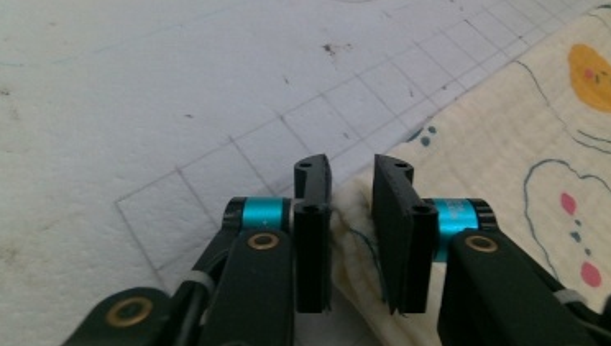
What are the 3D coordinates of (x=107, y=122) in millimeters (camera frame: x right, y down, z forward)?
(-64, -16, 116)

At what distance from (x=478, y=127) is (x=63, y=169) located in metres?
0.139

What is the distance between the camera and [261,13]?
15.4cm

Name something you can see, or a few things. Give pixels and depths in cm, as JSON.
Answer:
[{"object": "cloth", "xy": [524, 136], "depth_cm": 14.2}]

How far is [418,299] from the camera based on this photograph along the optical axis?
2.95 inches

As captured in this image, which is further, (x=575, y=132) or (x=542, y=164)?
(x=575, y=132)

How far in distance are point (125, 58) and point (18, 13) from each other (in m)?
0.042

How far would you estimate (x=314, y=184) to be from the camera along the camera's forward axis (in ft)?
0.270

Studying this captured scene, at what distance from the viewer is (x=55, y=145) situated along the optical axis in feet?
0.360

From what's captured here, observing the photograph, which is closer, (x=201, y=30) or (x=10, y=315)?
(x=10, y=315)

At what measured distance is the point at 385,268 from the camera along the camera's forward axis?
8.5cm

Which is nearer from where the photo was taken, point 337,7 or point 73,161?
point 73,161

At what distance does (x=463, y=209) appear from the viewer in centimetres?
7.8

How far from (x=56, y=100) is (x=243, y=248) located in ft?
0.306

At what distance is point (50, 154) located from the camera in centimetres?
10.8

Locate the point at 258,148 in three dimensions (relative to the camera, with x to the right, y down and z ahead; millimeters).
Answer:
(-16, -8, 122)

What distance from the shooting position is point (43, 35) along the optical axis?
128 mm

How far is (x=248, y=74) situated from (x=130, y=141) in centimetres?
4.9
